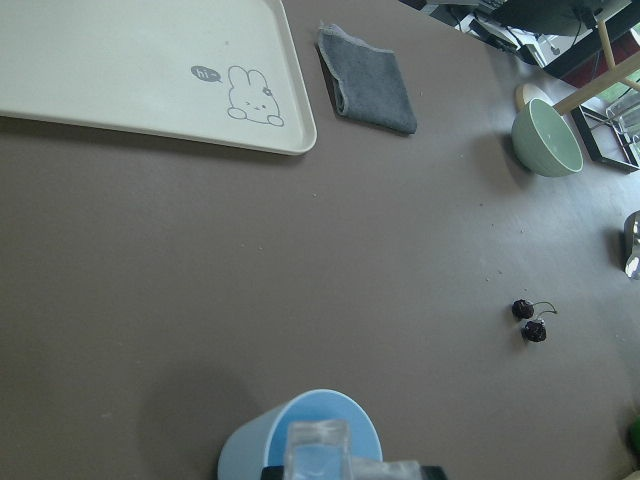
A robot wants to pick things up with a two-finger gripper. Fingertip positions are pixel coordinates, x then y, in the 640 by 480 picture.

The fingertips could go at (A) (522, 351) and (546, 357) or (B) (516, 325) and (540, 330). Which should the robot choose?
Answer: B

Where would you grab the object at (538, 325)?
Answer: [[525, 310], [536, 356]]

